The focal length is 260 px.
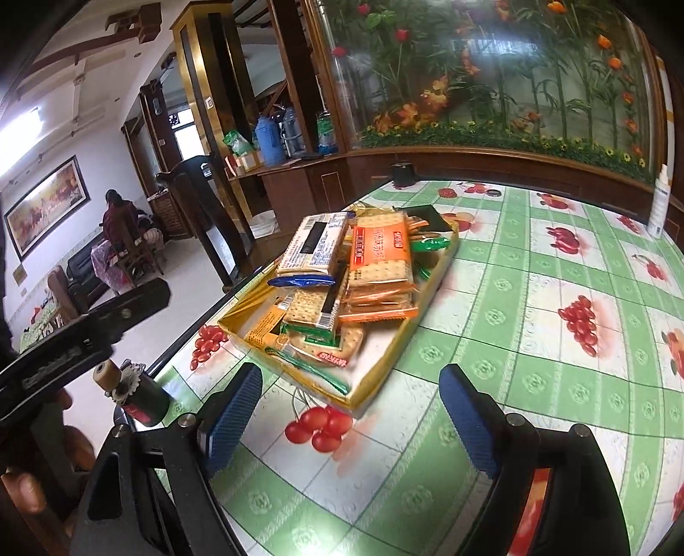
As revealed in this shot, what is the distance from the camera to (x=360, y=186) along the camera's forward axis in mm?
1477

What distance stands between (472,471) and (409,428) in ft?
0.20

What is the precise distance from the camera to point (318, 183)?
1477mm

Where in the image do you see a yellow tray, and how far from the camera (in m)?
[382,368], 0.208 m

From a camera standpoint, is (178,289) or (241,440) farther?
(178,289)

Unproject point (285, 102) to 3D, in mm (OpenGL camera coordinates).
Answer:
(-453, 1372, -1483)

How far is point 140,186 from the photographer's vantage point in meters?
3.30

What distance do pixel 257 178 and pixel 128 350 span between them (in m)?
1.84

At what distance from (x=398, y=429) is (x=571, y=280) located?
0.29 meters

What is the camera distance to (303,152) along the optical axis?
1508 mm

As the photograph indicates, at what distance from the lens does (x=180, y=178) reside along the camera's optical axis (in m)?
0.74

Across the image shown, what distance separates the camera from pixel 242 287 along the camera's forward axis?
387 millimetres

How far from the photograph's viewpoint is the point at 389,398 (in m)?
0.21

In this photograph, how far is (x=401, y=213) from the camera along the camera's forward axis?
0.28 meters

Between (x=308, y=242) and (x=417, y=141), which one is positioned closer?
(x=308, y=242)

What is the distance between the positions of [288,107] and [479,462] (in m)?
1.94

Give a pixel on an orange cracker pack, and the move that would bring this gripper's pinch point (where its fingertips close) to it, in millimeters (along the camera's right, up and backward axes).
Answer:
(378, 252), offset (28, 76, -119)

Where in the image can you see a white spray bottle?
[658, 205]

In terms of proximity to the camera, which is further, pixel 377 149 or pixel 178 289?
pixel 178 289

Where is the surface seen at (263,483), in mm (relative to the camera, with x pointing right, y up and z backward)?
(-70, -153, -165)
